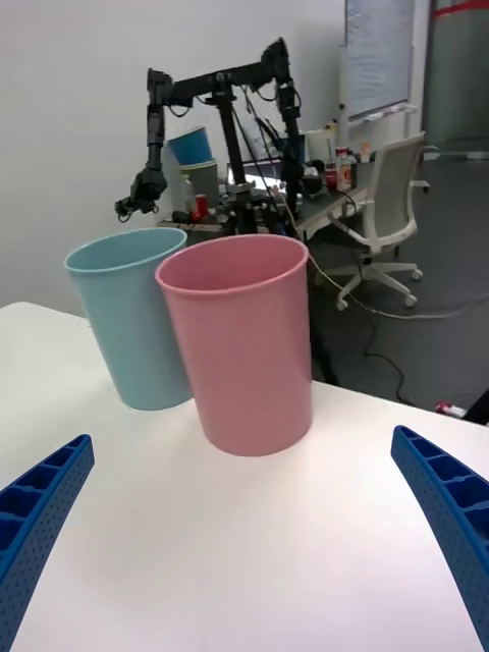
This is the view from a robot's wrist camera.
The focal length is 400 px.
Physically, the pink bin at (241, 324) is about 264 mm in length.
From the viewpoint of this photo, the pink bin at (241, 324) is 381 mm away.
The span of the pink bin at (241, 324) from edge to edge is 143 mm.
